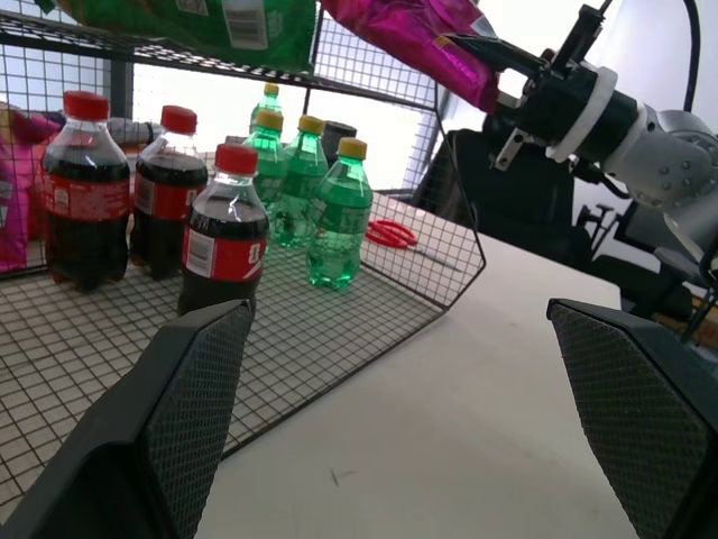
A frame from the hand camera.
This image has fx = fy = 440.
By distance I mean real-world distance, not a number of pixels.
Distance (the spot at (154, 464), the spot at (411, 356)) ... 0.362 metres
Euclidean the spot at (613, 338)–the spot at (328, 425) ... 0.256 metres
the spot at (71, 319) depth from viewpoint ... 0.337 metres
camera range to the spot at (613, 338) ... 0.078 metres
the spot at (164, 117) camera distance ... 0.359 metres
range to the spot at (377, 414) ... 0.327 metres
